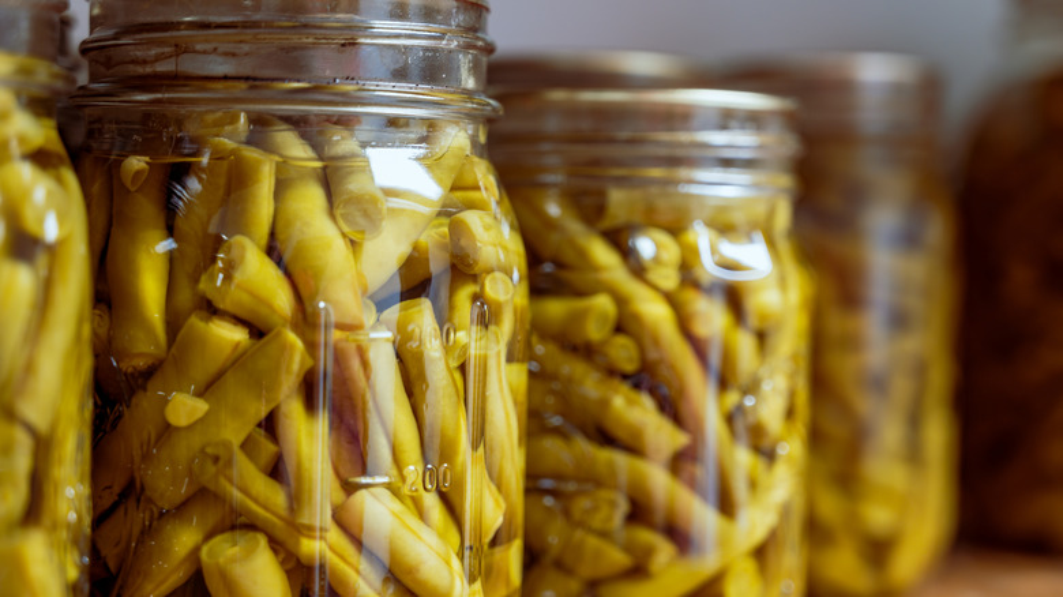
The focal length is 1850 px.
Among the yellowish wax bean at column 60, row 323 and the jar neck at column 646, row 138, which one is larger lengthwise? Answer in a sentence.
Setting the yellowish wax bean at column 60, row 323 against the jar neck at column 646, row 138, the bigger one is the jar neck.

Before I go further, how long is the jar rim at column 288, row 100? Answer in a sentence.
The estimate for the length of the jar rim at column 288, row 100 is 80 millimetres.

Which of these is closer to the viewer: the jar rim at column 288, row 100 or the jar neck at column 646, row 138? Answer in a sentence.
Comparing the jar rim at column 288, row 100 and the jar neck at column 646, row 138, the smaller distance from the camera belongs to the jar rim.

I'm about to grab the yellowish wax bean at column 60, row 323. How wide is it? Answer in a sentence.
For the yellowish wax bean at column 60, row 323, the width is 9 millimetres.

